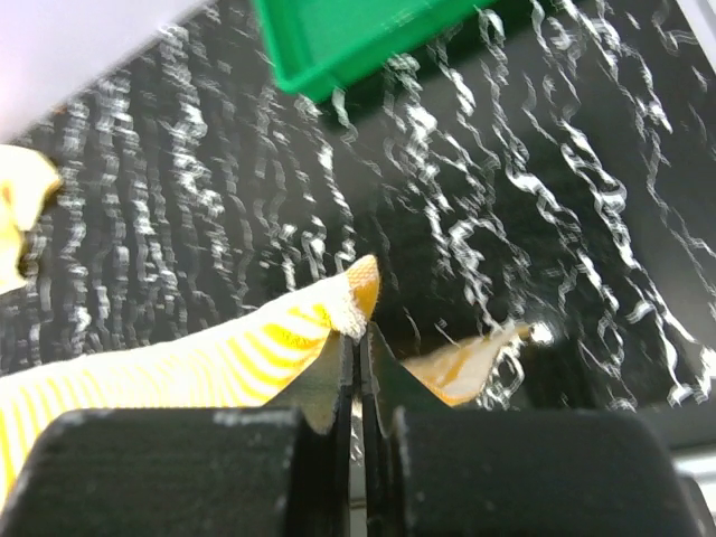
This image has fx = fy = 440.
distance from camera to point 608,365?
0.391 m.
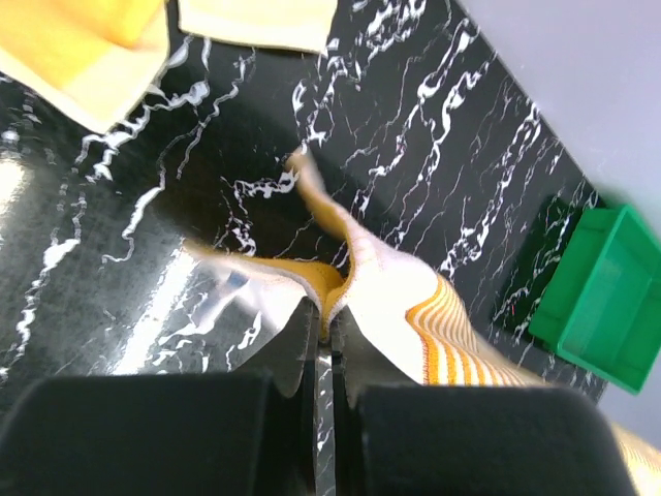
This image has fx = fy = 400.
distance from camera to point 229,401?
0.032 m.
